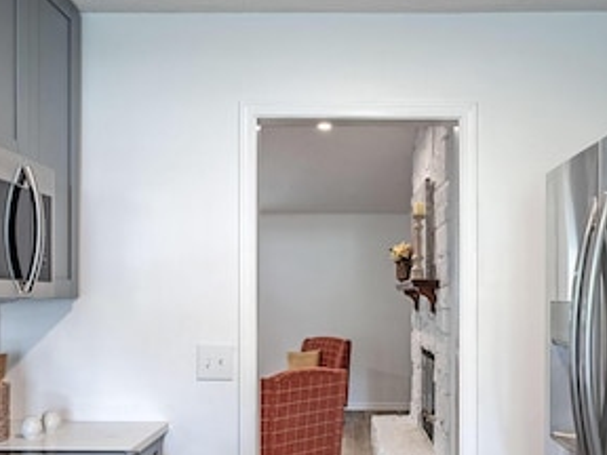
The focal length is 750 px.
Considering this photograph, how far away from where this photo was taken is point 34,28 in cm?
240

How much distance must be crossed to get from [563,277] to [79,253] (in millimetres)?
1671

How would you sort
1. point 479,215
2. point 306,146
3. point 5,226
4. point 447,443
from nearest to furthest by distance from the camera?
point 5,226 < point 479,215 < point 447,443 < point 306,146

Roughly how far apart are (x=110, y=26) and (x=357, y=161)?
169 inches

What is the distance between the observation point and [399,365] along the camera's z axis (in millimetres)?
8458

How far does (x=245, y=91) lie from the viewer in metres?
2.77

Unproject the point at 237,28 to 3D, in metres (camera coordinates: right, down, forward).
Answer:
(-0.23, -0.70, 2.79)

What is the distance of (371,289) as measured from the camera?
864cm

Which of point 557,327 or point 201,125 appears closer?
point 557,327

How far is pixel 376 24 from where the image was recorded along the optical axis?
9.08ft

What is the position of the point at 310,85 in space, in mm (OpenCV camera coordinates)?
(30, -501, 2762)

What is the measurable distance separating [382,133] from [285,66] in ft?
11.6

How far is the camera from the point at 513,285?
2.64m

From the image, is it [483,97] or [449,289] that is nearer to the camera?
[483,97]

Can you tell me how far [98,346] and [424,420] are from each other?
11.6 feet

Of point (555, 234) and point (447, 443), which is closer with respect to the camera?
point (555, 234)

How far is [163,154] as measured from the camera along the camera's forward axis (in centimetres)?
276

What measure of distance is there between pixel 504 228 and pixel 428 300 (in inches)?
110

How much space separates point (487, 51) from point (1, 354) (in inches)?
79.0

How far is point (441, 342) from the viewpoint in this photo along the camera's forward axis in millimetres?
4848

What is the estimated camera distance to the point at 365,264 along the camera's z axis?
8693 millimetres

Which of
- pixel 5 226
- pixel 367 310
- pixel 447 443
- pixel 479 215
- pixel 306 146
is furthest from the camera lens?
pixel 367 310

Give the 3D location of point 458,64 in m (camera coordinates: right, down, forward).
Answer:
(0.56, -0.57, 2.75)
